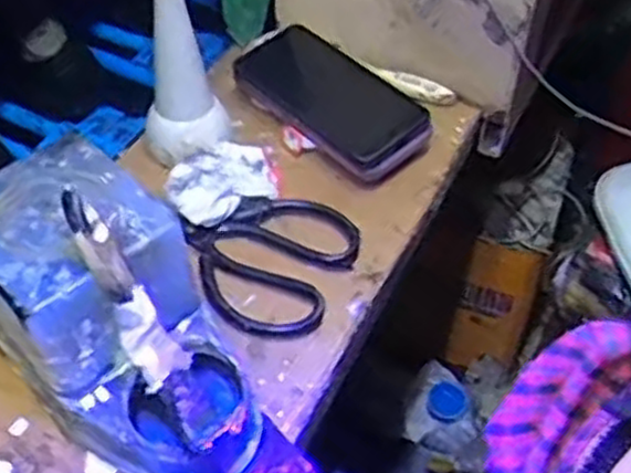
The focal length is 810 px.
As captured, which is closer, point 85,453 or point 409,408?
point 85,453

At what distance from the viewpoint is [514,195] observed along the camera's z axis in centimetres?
109.9

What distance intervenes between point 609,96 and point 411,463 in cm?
66.2

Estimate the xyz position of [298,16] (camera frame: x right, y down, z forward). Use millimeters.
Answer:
(-15, -196, 719)

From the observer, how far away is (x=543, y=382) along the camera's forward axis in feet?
0.906

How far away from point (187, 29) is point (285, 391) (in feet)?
0.849

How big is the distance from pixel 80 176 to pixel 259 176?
0.172 metres

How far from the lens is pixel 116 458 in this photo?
18.03 inches

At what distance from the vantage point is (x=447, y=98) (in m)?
0.670

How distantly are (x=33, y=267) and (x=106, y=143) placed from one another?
0.956 feet

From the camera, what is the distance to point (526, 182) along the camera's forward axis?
109.3cm

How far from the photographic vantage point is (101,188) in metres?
0.462

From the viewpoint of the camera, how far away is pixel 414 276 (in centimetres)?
114.8

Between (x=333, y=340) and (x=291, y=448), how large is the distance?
8.7 cm

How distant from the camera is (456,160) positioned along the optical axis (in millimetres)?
649

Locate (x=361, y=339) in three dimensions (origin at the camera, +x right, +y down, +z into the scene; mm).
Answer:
(31, 70, 547)

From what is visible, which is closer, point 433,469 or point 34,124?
point 34,124

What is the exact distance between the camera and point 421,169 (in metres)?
0.633

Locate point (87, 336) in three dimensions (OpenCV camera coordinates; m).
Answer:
(-0.122, 0.054, 0.437)

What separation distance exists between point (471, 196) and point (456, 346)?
0.775 feet

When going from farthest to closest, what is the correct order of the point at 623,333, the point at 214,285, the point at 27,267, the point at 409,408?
the point at 409,408 → the point at 214,285 → the point at 27,267 → the point at 623,333

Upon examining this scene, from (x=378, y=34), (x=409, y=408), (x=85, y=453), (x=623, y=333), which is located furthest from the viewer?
(x=409, y=408)

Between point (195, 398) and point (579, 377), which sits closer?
point (579, 377)
